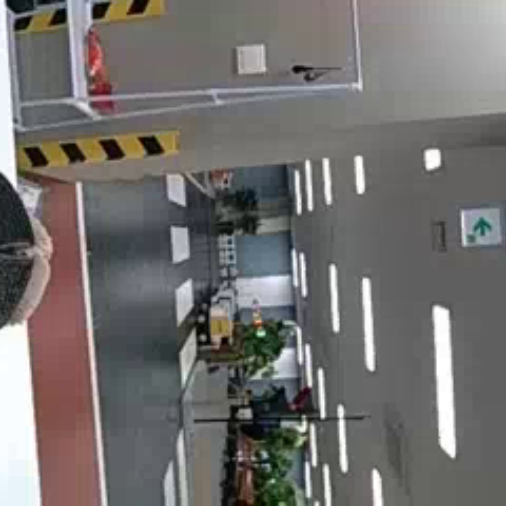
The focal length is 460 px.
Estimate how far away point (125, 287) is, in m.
4.134
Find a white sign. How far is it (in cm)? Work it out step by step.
Location: (481, 220)
Edges: (463, 229), (503, 225)
Size in the image = sqrt((503 - 463)^2 + (229 - 225)^2) = 40 px
Physical size: about 22.9 cm
Distance = focal length * physical size / size in the image = 460 * 22.9 / 40 = 263.4 cm
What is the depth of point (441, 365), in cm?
379.5
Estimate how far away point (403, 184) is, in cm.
455.2
